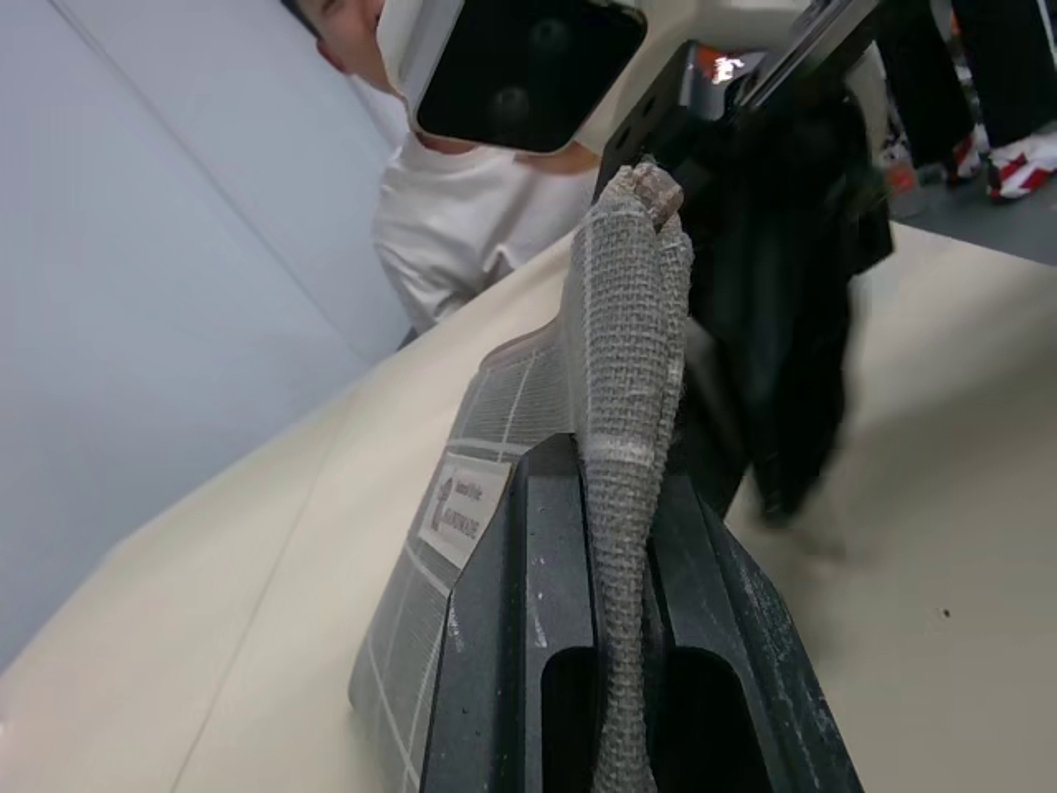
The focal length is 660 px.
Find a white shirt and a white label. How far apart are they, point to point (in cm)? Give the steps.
White shirt: at (431, 248), depth ≈ 91.2 cm
White label: at (468, 491), depth ≈ 15.7 cm
Offset across the image ≈ 26.2 cm
Depth offset = 91.2 − 15.7 = 75.5 cm
Distance = √(offset across the image² + depth offset²) = √(26.2² + 75.5²) = 79.9 cm
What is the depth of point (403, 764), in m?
0.166
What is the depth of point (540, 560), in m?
0.065
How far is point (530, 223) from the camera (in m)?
0.886
